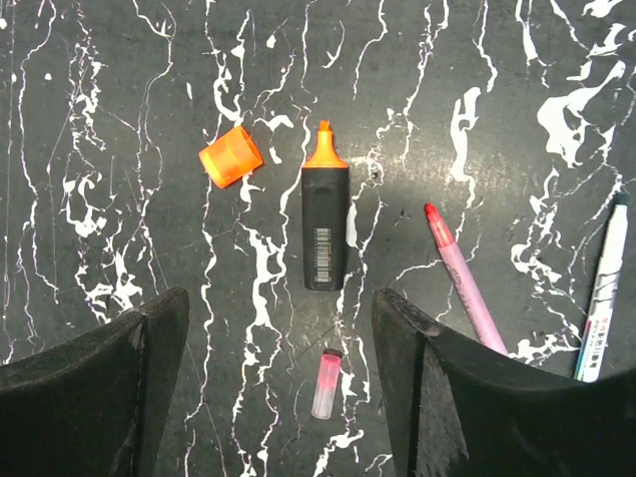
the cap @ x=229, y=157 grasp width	3.3 cm.
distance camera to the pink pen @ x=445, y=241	24.9 cm.
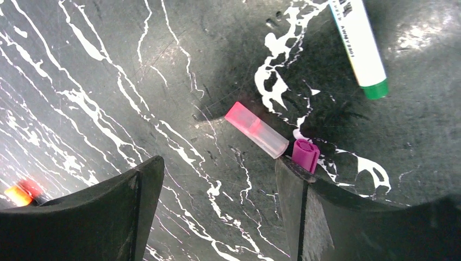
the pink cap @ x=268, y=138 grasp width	1.2 cm.
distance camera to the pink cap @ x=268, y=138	13.5 cm.
